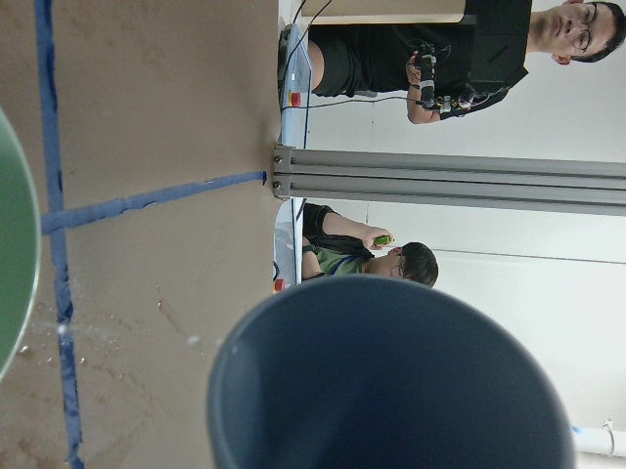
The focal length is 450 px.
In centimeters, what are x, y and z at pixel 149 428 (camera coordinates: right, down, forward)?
(-11.8, 14.0, 32.4)

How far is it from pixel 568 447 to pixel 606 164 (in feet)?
1.582

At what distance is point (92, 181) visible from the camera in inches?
9.56

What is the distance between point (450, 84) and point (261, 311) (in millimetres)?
1367

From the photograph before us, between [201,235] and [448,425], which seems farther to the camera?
[201,235]

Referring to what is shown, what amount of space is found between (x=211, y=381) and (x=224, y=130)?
1.063 feet

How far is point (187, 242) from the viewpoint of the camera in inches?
14.31

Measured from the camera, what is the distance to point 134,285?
292 millimetres

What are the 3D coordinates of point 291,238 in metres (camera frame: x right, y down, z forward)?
(-0.052, 0.014, 1.064)

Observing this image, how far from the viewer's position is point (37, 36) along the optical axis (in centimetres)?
19.9

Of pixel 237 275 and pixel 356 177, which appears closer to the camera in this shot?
pixel 237 275

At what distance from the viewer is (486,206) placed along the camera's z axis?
21.29 inches

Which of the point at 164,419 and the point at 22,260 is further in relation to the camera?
the point at 164,419

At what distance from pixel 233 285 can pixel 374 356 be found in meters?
0.332

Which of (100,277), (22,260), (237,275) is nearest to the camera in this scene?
(22,260)

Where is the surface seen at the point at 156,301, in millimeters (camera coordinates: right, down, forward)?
(-112, 49, 322)

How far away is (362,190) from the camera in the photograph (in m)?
0.563

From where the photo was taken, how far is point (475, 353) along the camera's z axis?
6.13 inches

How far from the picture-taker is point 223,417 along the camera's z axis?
134 mm

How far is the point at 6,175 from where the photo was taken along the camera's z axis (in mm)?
142

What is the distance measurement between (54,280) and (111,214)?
0.180 feet

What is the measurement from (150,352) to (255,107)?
0.301 meters

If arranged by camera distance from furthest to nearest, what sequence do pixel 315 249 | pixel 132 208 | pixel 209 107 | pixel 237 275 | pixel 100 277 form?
pixel 315 249 > pixel 237 275 > pixel 209 107 > pixel 132 208 > pixel 100 277
